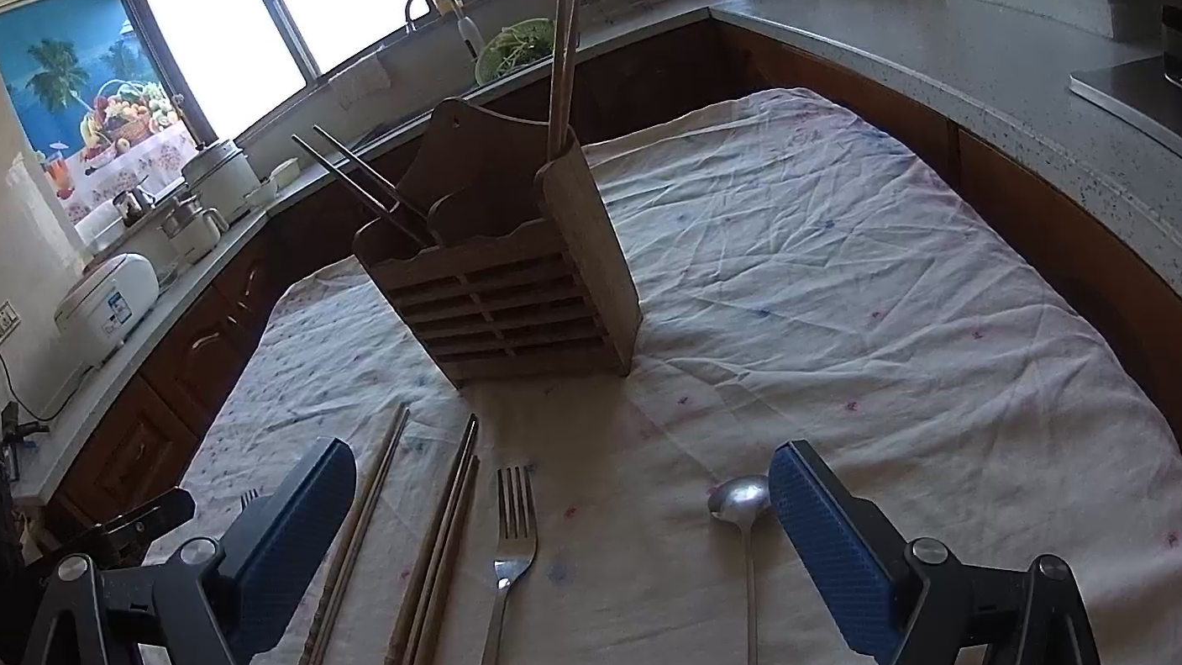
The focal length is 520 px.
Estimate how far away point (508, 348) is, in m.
0.34
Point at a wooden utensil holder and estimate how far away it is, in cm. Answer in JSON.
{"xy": [527, 284], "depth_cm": 30.0}
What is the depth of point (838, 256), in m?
0.32
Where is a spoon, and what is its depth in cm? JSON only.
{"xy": [741, 501], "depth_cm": 21.7}
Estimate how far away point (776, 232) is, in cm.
36.9
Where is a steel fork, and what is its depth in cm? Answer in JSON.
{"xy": [517, 542], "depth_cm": 25.3}
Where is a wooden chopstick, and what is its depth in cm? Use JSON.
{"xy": [349, 562], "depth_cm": 28.0}
